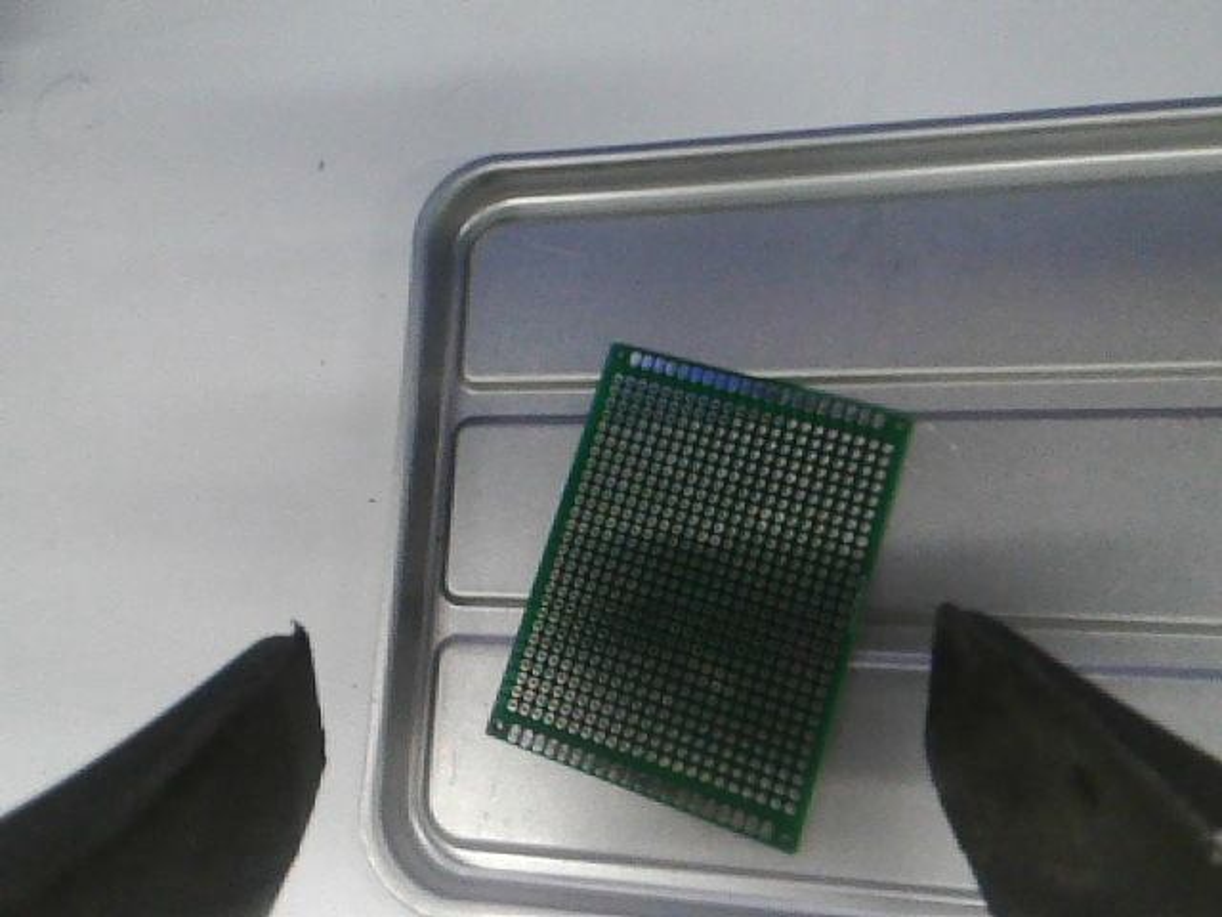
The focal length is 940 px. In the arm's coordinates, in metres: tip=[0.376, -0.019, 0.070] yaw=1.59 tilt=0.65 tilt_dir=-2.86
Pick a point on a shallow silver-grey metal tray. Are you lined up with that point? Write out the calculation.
Shallow silver-grey metal tray: at (430, 574)
Where the gripper would land if lowered straight down: (693, 692)
Gap right in the picture ≈ -0.053 m
Gap up in the picture ≈ 0.025 m
Picture right, in the arm's axes = (cos(yaw), sin(yaw)) = (cos(1.59), sin(1.59)) = (-0.019, 1.000)
Picture up, in the arm's axes = (-sin(yaw), cos(yaw)) = (-1.000, -0.019)
Move = gap right · picture right + gap up · picture up = -0.053 · (-0.019, 1.000) + 0.025 · (-1.000, -0.019) = (-0.024, -0.053) m
Target = tip + move = (0.376, -0.019) + (-0.024, -0.053) = (0.352, -0.072) m
Distance to move = √((-0.024)² + (-0.053)²) = 0.058 m
Lined up (within 0.02 m)? 0.058 ≥ 0.02, so no
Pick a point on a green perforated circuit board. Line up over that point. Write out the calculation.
Green perforated circuit board: at (703, 591)
Where the gripper would land if lowered straight down: (693, 692)
Gap right in the picture ≈ 0.003 m
Gap up in the picture ≈ 0.019 m
Picture right, in the arm's axes = (cos(yaw), sin(yaw)) = (cos(1.59), sin(1.59)) = (-0.019, 1.000)
Picture up, in the arm's axes = (-sin(yaw), cos(yaw)) = (-1.000, -0.019)
Move = gap right · picture right + gap up · picture up = 0.003 · (-0.019, 1.000) + 0.019 · (-1.000, -0.019) = (-0.019, 0.003) m
Target = tip + move = (0.376, -0.019) + (-0.019, 0.003) = (0.357, -0.016) m
Distance to move = √((-0.019)² + 0.003²) = 0.019 m
Lined up already (within 0.02 m)? 0.019 < 0.02, so yes
